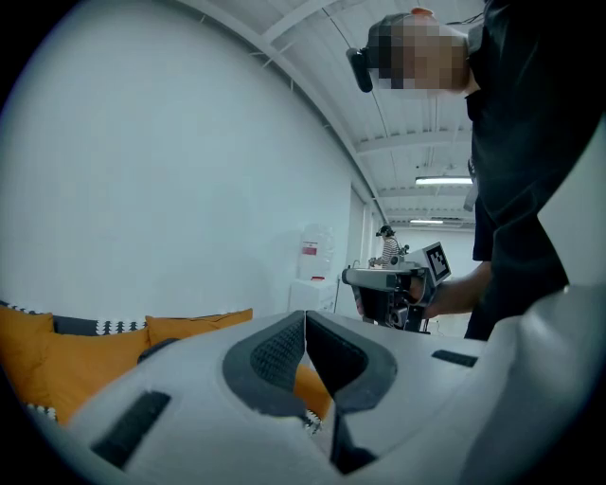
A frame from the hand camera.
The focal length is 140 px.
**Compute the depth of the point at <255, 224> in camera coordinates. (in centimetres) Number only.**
90.1

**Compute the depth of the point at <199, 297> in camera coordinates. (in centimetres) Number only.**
63.2

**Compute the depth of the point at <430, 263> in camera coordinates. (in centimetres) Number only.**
18.6

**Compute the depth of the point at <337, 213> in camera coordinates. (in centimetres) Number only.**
181.8

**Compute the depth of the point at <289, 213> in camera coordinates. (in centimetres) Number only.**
113.8

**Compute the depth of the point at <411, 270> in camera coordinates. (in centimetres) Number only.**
19.3

